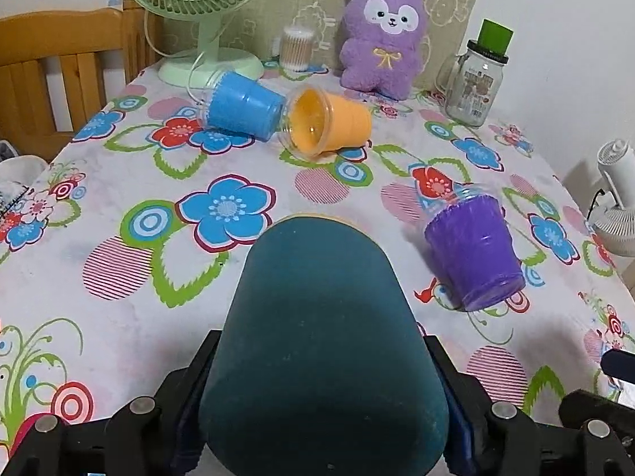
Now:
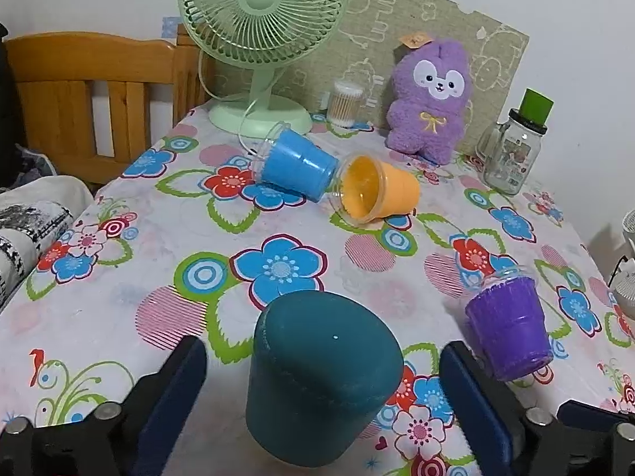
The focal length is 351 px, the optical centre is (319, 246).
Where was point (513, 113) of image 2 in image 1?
[472, 43]
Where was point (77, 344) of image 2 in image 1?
[29, 306]
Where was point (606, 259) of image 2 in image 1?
[583, 195]
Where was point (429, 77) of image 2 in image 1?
[381, 13]
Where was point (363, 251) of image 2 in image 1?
[315, 184]
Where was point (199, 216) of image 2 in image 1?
[145, 167]
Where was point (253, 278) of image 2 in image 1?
[198, 219]
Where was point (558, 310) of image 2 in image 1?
[531, 238]
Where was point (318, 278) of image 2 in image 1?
[266, 213]
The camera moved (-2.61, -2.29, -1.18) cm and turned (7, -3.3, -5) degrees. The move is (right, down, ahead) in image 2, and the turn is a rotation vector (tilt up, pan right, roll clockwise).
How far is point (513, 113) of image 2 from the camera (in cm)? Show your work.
Match in image 1: (472, 43)
Lens distortion: too large to triangulate
Depth by eye ≈ 48.8 cm
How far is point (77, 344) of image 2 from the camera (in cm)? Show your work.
Match in image 1: (29, 306)
Lens distortion: too large to triangulate
Depth by eye ≈ 20.5 cm
